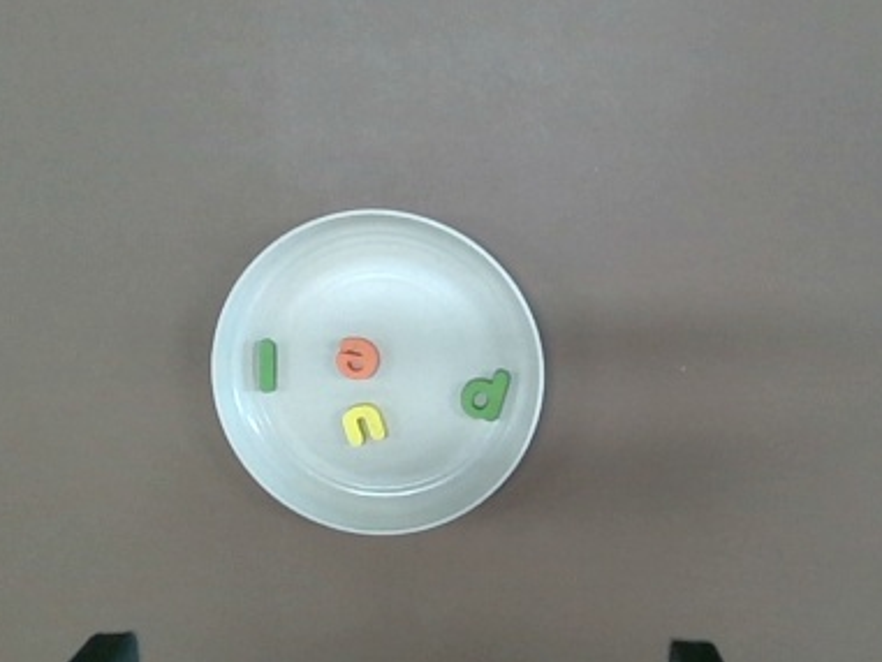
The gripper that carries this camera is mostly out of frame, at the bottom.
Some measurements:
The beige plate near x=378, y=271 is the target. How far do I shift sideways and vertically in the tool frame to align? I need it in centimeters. Left 4.2cm, up 5.2cm.
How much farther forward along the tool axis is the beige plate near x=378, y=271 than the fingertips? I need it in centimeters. 39.0cm.
